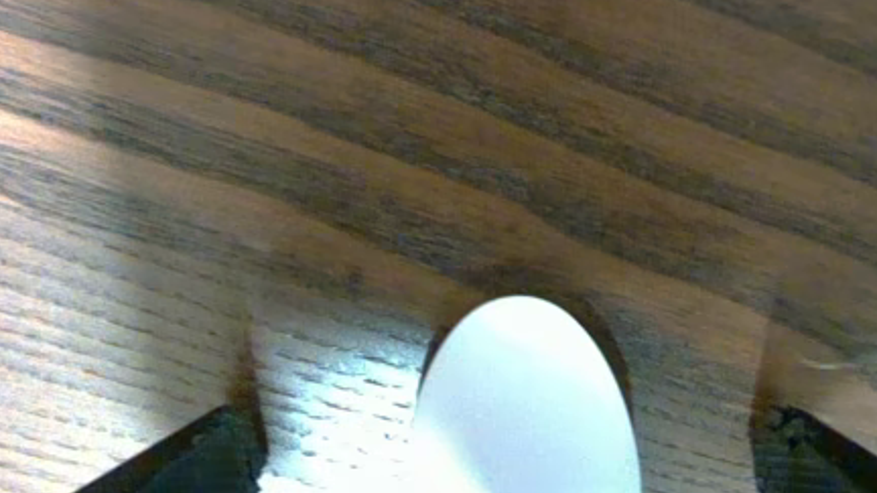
distance from camera to the white spoon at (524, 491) - 9.7 centimetres.
side offset from the jaws to the white spoon - Right: 0.4 centimetres.
